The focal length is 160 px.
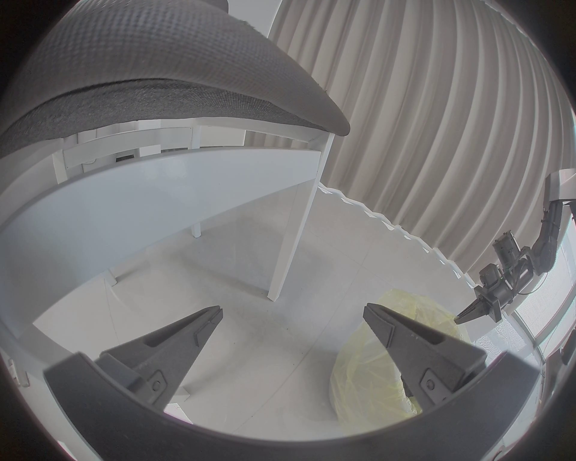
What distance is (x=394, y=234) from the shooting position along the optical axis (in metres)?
0.99

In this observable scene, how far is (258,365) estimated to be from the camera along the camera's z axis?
10.93 inches

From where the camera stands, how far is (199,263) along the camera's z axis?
0.46 m

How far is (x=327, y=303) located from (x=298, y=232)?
0.30 meters

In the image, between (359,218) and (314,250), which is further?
(359,218)

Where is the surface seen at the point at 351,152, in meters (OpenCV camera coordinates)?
(0.514, -0.632, 1.144)

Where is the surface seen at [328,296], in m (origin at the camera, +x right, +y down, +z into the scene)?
(0.132, 0.220, 0.482)

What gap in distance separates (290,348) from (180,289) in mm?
337

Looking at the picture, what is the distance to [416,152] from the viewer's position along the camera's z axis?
0.82m

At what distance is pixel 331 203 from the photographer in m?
1.14

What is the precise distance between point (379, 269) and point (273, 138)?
1497 mm

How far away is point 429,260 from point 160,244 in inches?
58.33

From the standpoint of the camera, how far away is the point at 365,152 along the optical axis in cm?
102.1

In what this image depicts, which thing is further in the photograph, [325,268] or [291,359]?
[325,268]

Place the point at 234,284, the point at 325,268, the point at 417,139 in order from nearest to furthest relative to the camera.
the point at 234,284
the point at 325,268
the point at 417,139

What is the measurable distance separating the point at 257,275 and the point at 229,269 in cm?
9.6

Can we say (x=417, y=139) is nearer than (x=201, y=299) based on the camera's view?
No

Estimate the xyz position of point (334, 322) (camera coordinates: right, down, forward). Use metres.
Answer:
(0.133, 0.274, 0.408)

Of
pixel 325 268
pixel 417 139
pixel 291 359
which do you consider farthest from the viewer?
pixel 417 139

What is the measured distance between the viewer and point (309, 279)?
52.2 centimetres

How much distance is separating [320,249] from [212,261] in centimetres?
43.9

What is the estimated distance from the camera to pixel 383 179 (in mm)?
1034

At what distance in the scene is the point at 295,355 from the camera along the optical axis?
31.5 cm
